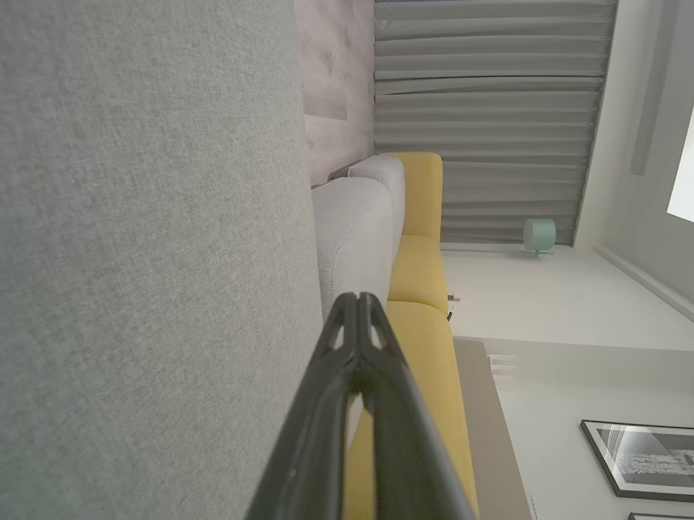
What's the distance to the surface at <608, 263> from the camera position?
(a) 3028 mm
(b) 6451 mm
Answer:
a
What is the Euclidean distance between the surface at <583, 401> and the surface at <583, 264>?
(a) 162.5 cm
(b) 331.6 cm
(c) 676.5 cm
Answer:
a
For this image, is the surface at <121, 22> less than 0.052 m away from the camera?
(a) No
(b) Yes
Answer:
a
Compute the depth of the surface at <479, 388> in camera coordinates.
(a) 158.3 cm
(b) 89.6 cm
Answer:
a
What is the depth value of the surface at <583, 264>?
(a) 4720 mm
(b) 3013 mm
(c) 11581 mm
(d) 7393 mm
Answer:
b
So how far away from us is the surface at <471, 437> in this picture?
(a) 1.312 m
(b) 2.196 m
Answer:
a
